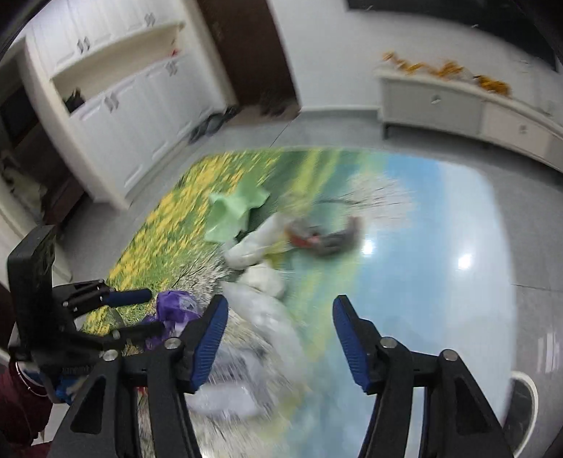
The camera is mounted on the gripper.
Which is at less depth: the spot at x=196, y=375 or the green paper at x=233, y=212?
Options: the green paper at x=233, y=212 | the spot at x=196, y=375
the spot at x=196, y=375
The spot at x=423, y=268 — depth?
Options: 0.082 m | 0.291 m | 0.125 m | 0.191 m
0.191 m
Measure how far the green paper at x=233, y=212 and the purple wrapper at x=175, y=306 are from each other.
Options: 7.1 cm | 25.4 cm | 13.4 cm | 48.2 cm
13.4 cm
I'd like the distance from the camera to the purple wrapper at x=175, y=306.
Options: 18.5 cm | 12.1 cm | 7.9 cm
18.5 cm
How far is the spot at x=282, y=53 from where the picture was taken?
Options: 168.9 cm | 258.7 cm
168.9 cm
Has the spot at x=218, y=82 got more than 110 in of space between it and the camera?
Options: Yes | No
No
